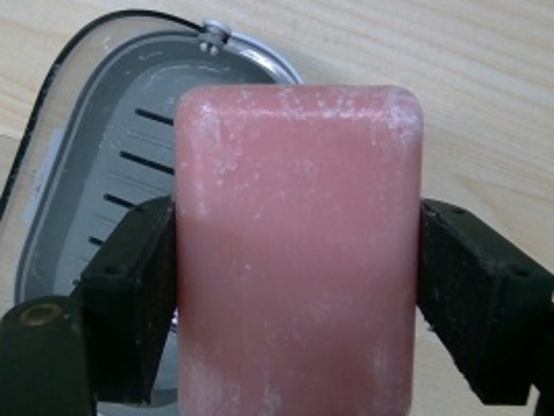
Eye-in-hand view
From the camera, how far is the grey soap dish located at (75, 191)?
Roughly 15.7 centimetres
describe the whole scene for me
A pink rounded bar with whitish marks fills the middle of the view, held between two black gripper fingers. Behind it on the left is a grey slotted dish with a clear lid or rim. Everything is above a pale wood-grain surface.
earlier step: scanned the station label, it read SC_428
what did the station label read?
SC_428
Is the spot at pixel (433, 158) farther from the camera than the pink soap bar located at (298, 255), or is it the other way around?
The spot at pixel (433, 158)
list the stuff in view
pink bar, grey slotted dish, black gripper fingers, wooden surface
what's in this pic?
A black gripper is holding a pink bar that looks like soap in front of a grey slotted dish on a light wooden surface.
